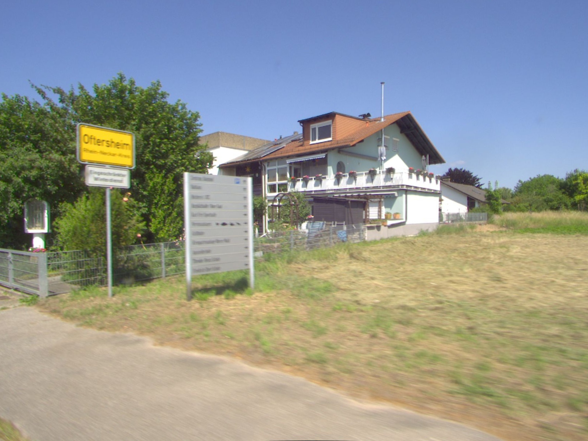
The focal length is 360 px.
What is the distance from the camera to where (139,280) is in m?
8.84

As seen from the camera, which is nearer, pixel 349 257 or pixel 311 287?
pixel 311 287

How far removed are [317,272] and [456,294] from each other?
435 cm

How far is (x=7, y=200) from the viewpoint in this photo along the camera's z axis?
9.95m

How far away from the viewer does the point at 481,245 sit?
16.4 meters

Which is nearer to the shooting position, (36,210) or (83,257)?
(83,257)

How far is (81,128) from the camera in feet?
21.6

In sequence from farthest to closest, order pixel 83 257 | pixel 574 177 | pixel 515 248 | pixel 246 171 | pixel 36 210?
pixel 574 177
pixel 246 171
pixel 515 248
pixel 36 210
pixel 83 257

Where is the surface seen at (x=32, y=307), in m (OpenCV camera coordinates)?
(-4.74, 1.52, 6.76)

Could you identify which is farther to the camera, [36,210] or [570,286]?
[36,210]

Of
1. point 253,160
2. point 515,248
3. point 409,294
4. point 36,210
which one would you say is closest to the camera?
point 409,294

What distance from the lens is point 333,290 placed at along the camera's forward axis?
805 centimetres

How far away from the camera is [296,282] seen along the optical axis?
8966 mm

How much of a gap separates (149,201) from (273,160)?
17.5 metres

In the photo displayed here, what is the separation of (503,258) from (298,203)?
342 inches

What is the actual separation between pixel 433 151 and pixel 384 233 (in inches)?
660

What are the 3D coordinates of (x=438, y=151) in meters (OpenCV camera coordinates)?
(13.03, -5.96, 32.05)

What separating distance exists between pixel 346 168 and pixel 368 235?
9255 mm

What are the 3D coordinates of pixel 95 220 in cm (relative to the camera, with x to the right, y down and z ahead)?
(-431, 0, 806)

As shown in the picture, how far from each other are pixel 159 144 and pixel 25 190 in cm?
406

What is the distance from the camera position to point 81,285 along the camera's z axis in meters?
8.60

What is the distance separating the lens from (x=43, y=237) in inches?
425

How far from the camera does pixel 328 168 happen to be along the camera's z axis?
2478 cm
